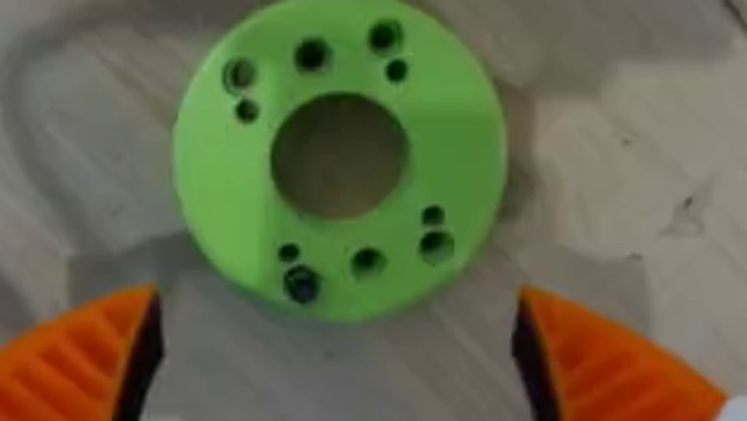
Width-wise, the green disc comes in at 3 inches.
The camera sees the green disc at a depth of 9 inches.
